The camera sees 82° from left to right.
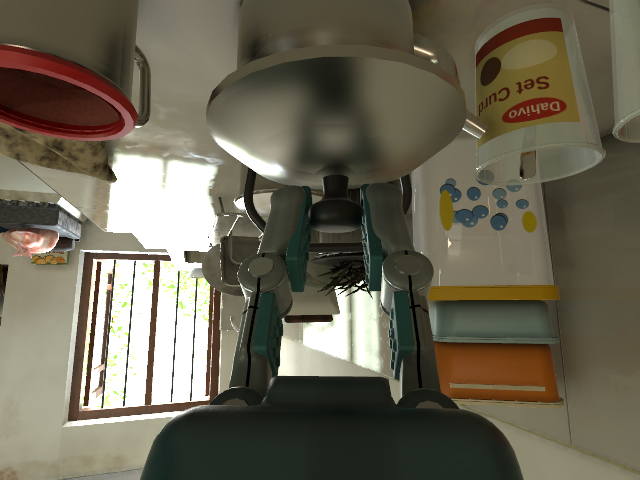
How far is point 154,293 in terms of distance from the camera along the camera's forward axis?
240.1 cm

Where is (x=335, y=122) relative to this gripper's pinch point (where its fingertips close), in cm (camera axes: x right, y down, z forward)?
(-0.1, -2.5, -2.5)

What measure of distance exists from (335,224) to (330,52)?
0.157 ft

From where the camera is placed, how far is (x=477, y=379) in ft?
1.39

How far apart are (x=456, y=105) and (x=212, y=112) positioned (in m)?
0.07

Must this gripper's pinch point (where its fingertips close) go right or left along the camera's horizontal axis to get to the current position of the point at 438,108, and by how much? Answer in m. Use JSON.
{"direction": "right", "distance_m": 0.027}

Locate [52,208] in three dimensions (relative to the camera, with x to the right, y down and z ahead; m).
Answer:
(-1.293, -0.152, 1.788)

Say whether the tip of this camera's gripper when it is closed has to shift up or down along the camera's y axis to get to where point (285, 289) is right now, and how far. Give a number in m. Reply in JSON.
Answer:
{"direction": "down", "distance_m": 0.018}

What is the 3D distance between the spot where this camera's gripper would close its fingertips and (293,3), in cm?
16.0

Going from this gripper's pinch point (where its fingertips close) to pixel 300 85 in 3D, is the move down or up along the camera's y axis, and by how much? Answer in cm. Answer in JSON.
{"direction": "up", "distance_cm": 3.2}

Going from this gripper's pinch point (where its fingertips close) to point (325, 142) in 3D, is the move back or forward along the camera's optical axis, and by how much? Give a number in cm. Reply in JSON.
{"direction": "back", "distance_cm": 1.8}

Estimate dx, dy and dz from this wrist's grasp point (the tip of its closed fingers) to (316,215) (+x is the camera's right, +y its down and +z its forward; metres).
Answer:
(-0.006, -0.002, -0.006)

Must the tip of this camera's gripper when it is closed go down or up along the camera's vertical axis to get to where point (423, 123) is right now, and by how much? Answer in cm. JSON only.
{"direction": "up", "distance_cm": 2.7}

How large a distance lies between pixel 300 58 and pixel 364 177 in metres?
0.05

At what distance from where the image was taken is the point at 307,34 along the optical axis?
20.6 cm

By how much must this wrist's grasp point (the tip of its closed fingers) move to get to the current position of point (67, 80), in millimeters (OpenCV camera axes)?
(-124, -70, 54)

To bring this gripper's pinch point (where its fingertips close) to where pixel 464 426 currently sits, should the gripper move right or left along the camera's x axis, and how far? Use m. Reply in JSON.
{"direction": "right", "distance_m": 0.016}

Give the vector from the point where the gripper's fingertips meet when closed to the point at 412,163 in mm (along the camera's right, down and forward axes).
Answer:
(25, -20, 0)

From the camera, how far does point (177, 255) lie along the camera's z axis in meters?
1.63

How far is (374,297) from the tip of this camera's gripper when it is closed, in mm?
916
